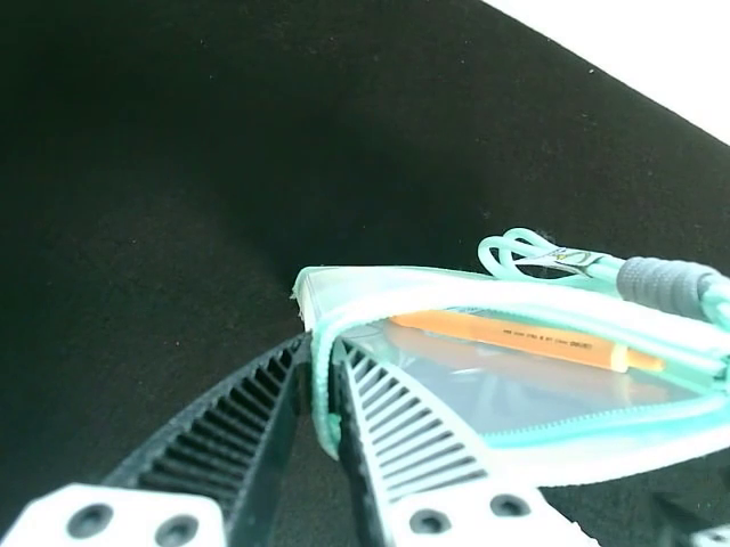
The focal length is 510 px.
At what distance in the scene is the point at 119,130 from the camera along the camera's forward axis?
0.263 m

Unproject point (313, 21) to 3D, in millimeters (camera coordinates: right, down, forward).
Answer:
(-27, -137, 274)

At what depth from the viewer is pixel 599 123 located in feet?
0.929

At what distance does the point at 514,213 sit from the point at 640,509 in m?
0.173

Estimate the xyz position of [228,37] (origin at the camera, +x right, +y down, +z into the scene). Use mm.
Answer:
(-71, -127, 270)

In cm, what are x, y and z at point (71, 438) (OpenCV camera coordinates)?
(-14.3, 7.7, 25.2)

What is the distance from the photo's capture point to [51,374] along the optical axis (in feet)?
0.830

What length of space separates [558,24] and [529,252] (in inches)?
5.06

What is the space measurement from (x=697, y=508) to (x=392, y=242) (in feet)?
0.724

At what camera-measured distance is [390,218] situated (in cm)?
27.1

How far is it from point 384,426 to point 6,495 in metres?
0.243

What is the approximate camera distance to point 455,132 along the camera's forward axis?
0.277 metres

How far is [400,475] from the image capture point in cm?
8.8

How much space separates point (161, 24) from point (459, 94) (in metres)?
0.160

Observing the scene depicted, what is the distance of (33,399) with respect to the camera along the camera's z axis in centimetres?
25.2

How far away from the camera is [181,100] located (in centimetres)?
26.6

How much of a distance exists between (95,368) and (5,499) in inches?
2.97

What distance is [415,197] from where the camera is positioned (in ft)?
0.895
